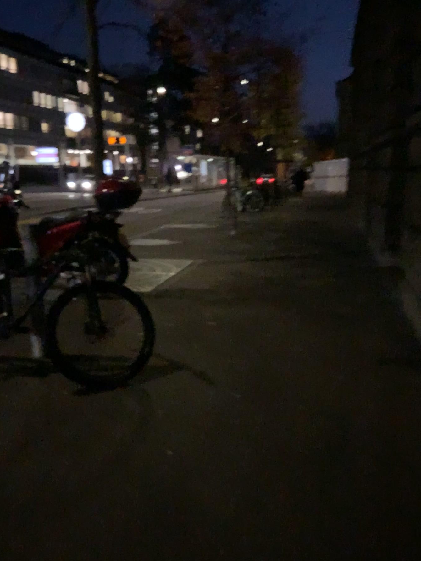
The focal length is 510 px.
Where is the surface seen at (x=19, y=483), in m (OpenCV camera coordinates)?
(-0.81, 0.86, 2.14)

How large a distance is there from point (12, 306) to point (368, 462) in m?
2.42

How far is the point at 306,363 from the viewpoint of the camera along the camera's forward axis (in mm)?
3407

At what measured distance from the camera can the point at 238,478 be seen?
85.3 inches

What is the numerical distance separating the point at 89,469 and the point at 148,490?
31cm

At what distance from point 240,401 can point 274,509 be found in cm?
93

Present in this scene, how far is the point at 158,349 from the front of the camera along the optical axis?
3709 millimetres

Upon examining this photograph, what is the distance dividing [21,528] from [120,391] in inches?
45.5

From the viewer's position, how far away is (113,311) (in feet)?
13.7

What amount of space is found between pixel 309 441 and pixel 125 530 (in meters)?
1.00

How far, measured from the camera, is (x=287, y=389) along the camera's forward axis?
302cm

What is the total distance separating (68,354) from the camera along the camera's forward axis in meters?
3.57

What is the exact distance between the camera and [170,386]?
3060mm

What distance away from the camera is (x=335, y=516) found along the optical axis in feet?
6.34

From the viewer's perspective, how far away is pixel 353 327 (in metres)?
4.12

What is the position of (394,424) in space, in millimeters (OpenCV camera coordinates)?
(942, 741, 2590)

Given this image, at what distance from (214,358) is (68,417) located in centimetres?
115

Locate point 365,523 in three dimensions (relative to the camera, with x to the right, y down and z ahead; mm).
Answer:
(582, 912, 1894)
